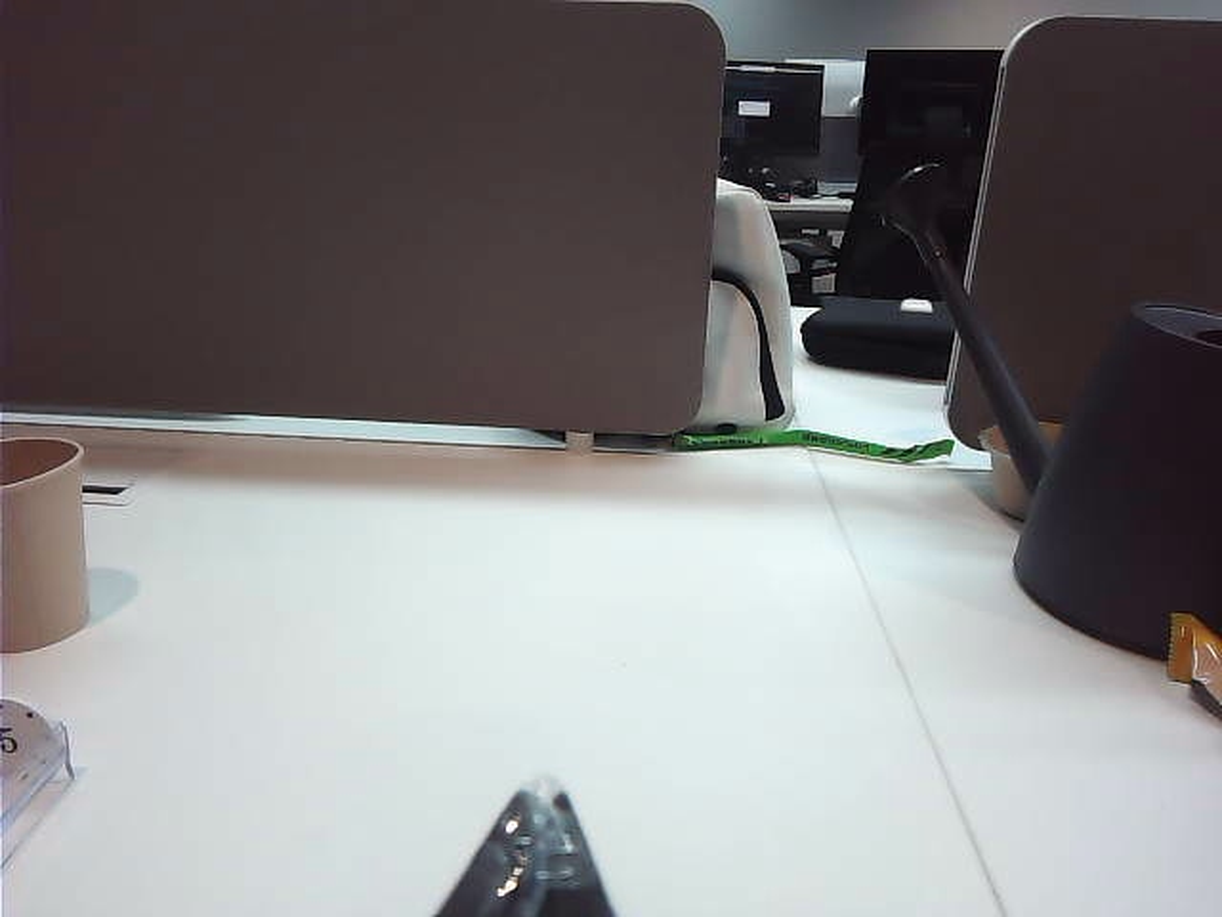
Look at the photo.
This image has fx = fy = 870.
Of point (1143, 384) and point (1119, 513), point (1119, 513) is lower.
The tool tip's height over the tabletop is 0.187 m.
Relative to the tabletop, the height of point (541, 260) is 0.158 m.
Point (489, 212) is 0.192 m above the tabletop.
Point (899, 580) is 0.000 m above the tabletop.
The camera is 0.256 m above the tabletop.
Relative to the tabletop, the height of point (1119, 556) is 0.049 m.
